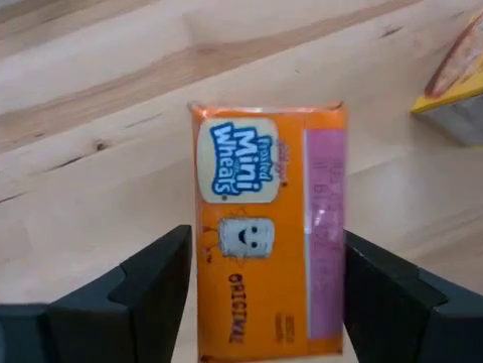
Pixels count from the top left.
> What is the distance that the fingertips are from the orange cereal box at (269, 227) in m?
0.026 meters
